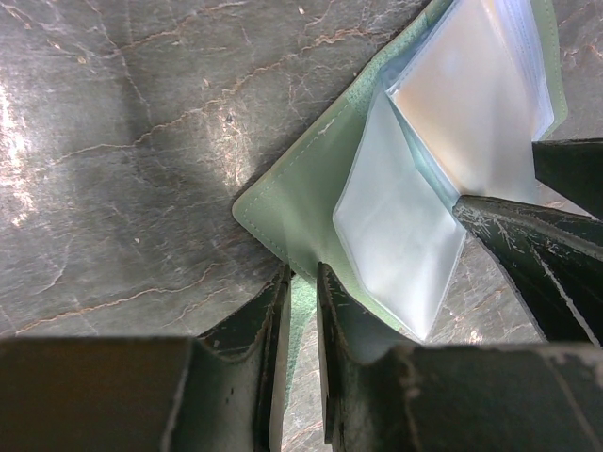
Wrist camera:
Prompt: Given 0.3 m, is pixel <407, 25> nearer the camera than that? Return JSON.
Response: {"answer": true}

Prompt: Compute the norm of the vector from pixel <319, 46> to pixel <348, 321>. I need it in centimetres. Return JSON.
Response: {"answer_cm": 9.2}

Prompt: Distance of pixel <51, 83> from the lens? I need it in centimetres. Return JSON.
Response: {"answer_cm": 9.7}

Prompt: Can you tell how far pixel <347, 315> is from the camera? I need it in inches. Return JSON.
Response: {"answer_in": 3.8}

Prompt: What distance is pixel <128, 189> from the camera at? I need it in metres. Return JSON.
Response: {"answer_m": 0.114}

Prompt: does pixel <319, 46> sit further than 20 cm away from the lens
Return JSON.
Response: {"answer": false}

